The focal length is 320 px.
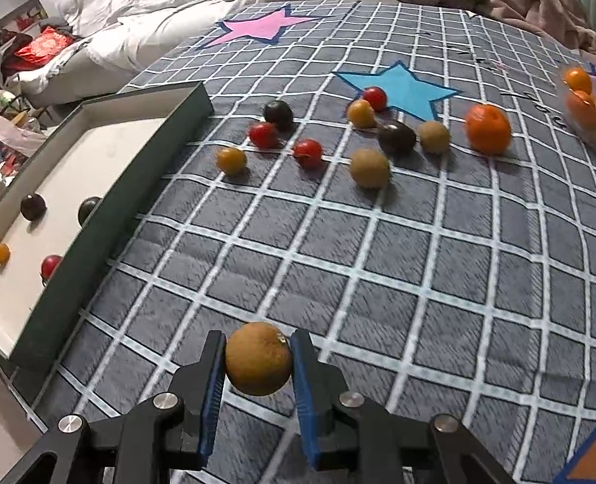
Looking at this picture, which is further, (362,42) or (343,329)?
(362,42)

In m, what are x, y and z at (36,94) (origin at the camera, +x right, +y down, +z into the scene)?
(-1.959, -1.212, 1.646)

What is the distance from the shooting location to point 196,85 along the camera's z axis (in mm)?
264

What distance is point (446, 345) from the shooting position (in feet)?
0.465

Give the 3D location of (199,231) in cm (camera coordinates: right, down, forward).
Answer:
(-6.5, -0.7, 20.4)

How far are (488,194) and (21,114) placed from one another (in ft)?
3.494

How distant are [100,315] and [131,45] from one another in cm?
150.5

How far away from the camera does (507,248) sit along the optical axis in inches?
6.44

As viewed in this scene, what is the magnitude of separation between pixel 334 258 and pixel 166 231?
0.116m

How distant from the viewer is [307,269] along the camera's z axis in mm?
177

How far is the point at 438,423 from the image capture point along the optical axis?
0.067m

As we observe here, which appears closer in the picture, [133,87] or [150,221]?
[150,221]

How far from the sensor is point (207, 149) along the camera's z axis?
253 millimetres

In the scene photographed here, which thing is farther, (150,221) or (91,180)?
(91,180)

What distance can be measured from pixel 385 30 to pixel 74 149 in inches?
17.87

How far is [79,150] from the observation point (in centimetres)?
30.8

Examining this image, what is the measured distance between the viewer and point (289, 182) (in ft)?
0.716
